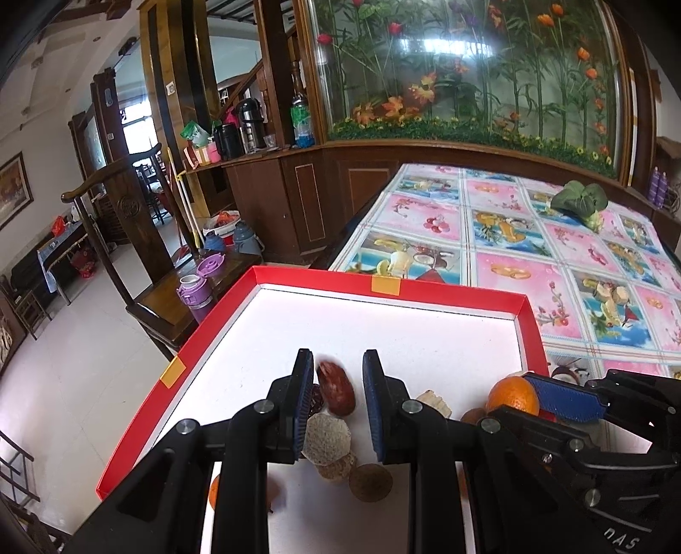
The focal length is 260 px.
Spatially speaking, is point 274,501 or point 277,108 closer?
point 274,501

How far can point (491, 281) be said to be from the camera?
0.256 metres

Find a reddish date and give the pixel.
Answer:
(336, 388)

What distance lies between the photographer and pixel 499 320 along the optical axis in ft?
0.643

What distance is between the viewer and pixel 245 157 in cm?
133.0

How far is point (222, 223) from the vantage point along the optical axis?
1641 millimetres

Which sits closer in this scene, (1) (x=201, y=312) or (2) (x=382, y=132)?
(1) (x=201, y=312)

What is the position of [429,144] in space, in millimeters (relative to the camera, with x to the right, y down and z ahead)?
(438, -687, 1065)

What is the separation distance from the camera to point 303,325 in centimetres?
22.3

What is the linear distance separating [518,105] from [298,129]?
1.189 m

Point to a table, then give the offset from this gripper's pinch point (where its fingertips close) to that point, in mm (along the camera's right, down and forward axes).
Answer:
(510, 239), offset (251, -106, 187)

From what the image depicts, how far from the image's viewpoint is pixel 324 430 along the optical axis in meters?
0.116

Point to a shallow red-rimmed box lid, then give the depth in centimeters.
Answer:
(425, 292), 21.1 centimeters

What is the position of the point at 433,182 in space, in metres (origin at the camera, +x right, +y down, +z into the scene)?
(0.205, -0.228, 0.509)

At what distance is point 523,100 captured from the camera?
802mm

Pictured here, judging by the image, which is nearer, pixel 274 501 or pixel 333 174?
pixel 274 501

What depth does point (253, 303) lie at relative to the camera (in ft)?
0.833

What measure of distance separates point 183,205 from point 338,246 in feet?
6.210

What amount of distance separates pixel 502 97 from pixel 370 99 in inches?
27.39

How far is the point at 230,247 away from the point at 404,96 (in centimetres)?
135.5
